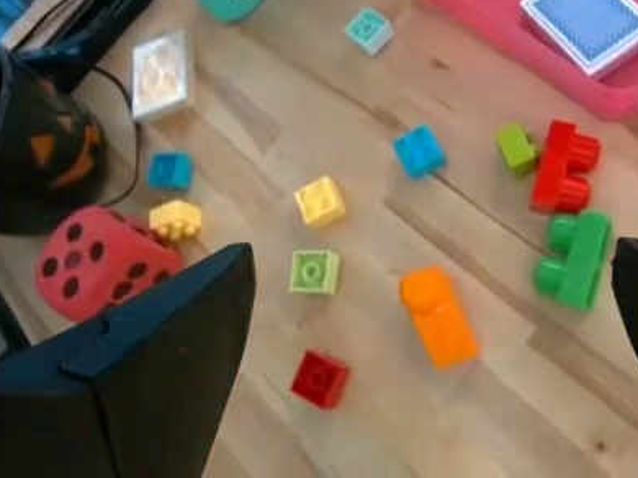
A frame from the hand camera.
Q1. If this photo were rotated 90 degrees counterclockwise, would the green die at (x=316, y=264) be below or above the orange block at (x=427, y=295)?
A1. below

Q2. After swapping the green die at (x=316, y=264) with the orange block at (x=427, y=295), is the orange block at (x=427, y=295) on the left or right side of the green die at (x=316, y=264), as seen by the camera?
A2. left

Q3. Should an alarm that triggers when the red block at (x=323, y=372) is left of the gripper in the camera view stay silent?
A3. no

